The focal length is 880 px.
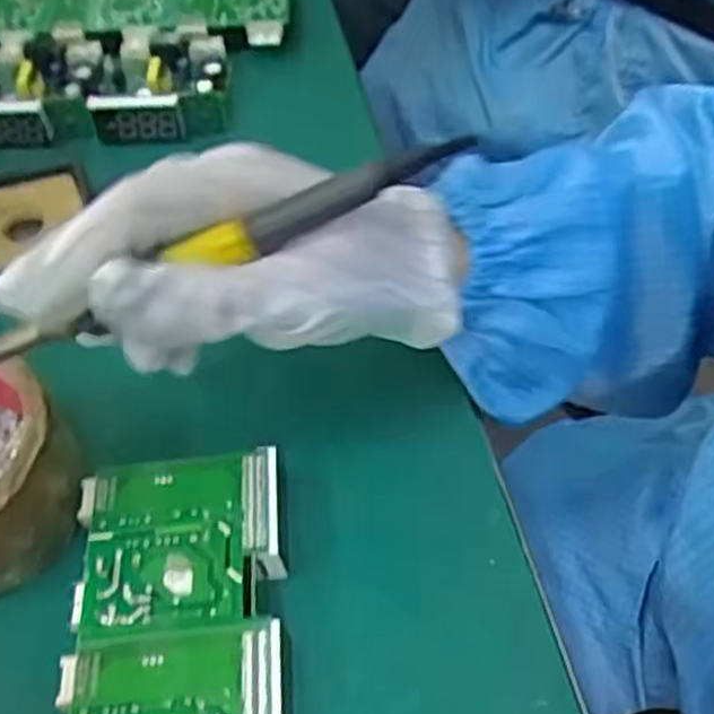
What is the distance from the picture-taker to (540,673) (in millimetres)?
299

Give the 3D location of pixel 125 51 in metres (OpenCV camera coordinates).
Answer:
(-0.122, -0.161, 0.487)

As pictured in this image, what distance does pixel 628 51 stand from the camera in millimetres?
671

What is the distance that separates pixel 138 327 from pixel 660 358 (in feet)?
0.737

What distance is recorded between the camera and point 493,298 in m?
0.330

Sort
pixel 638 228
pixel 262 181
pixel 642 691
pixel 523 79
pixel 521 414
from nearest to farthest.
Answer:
pixel 262 181 → pixel 638 228 → pixel 521 414 → pixel 642 691 → pixel 523 79

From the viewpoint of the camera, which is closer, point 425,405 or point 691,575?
point 691,575

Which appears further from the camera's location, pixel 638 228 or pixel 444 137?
pixel 444 137

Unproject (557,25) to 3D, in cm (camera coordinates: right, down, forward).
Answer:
(15.0, -24.6, 67.9)

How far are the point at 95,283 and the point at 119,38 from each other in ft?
0.860

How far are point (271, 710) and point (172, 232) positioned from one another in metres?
0.157

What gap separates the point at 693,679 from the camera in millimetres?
321

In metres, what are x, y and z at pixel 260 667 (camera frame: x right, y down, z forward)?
(-0.032, 0.102, 0.283)

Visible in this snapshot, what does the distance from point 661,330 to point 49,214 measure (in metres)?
0.283

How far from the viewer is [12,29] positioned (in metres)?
0.481

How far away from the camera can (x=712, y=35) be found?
652 mm

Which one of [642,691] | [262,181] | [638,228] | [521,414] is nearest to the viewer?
[262,181]

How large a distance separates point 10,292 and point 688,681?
0.912 ft

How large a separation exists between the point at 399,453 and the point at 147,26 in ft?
0.903

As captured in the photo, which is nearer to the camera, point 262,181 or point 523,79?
point 262,181

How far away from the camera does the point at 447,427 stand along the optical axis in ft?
1.179

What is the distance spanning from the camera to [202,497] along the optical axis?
0.323 metres

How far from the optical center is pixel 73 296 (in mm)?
280
